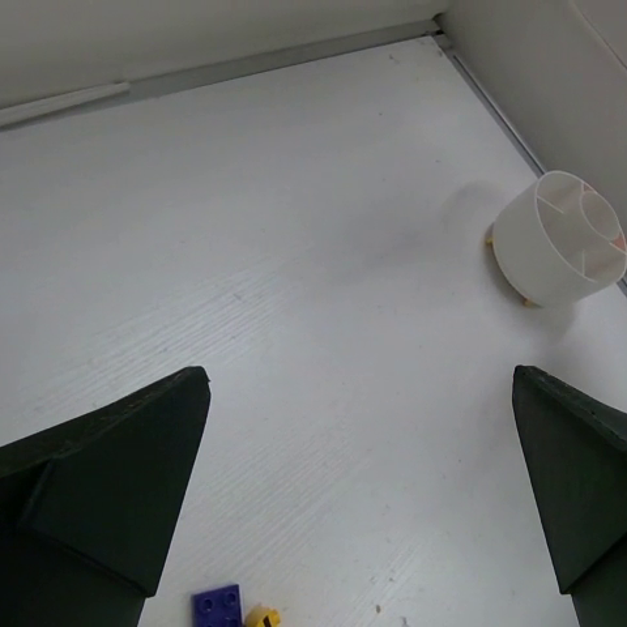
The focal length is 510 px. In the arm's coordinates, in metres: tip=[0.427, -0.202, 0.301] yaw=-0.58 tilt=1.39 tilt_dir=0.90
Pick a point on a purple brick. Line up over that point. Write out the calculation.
Purple brick: pixel (217, 605)
Spot straight below the gripper: (192, 499)
Gap right in the image ≈ 0.027 m
Gap up in the image ≈ -0.068 m
Image right, in the arm's axes = (cos(yaw), sin(yaw)) = (cos(-0.58), sin(-0.58)) = (0.836, -0.548)
Image up, in the arm's axes = (-sin(yaw), cos(yaw)) = (0.548, 0.836)
Move = gap right × image right + gap up × image up = 0.027 × (0.836, -0.548) + (-0.068) × (0.548, 0.836) = (-0.015, -0.072) m
New position = tip + move = (0.427, -0.202) + (-0.015, -0.072) = (0.412, -0.274) m
Distance to move = √((-0.015)² + (-0.072)²) = 0.074 m
Lined up to begin with (within 0.02 m)? 0.074 ≥ 0.02, so no
